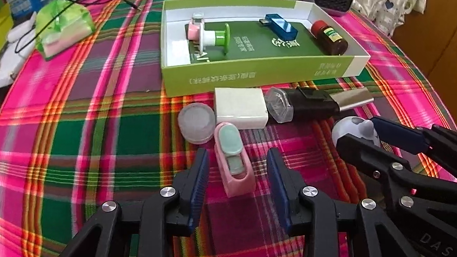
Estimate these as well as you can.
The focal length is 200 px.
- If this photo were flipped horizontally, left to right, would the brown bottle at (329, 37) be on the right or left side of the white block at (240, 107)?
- left
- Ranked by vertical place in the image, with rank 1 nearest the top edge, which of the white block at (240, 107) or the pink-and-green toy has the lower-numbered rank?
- the pink-and-green toy
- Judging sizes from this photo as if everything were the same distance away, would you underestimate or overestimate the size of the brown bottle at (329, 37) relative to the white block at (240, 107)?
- underestimate
